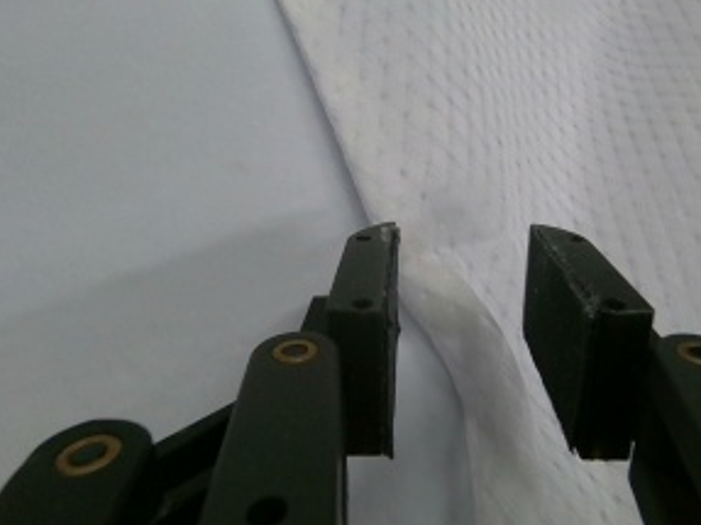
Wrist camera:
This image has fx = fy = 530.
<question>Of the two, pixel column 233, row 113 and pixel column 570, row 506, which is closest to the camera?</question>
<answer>pixel column 570, row 506</answer>
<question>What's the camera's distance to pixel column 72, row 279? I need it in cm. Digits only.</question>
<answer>10.4</answer>
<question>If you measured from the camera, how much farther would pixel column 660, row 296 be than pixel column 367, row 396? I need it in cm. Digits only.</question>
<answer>7.9</answer>
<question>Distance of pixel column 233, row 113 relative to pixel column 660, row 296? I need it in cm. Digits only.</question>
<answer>13.6</answer>
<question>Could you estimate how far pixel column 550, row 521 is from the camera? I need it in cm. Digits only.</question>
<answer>10.2</answer>
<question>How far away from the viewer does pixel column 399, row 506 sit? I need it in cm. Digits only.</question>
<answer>11.1</answer>
